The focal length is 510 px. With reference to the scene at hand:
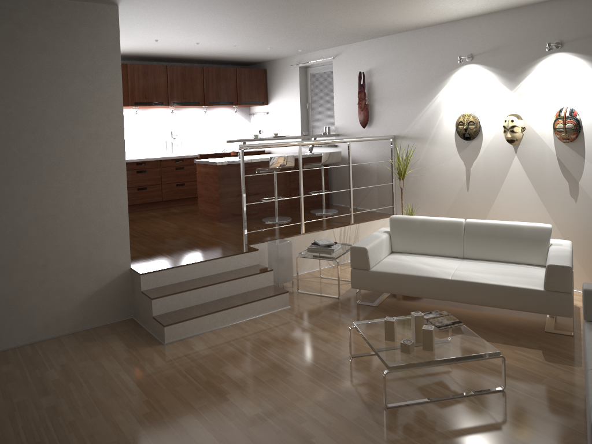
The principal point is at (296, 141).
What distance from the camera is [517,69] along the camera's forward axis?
5.20 m

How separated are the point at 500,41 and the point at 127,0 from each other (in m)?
3.74

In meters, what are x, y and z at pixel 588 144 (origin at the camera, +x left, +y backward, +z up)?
(-2.71, -4.68, -0.04)

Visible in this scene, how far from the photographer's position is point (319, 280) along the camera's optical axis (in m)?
5.45

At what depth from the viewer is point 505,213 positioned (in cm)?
539

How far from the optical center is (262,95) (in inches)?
351

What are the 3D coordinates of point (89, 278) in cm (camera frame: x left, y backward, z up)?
(178, -436, -119)

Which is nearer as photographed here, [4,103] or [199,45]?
[4,103]

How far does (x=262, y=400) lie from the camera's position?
3127 mm

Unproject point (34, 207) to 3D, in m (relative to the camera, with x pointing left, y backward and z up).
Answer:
(2.12, -4.11, -0.54)

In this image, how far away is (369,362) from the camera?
356 cm

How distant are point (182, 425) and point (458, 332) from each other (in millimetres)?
1857

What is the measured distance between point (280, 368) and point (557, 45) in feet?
12.7

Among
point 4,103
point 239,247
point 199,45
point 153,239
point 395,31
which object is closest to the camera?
point 4,103

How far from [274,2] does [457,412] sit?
3.45 metres

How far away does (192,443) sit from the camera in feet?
8.95

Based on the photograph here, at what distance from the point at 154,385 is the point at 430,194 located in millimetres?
3953

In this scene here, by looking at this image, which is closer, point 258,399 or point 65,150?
point 258,399

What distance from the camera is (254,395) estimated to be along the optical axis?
10.5ft

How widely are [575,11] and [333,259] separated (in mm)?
3251

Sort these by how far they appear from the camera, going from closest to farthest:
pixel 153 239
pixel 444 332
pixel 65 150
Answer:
pixel 444 332 → pixel 65 150 → pixel 153 239

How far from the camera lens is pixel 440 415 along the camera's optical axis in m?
2.90

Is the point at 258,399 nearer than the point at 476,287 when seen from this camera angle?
Yes
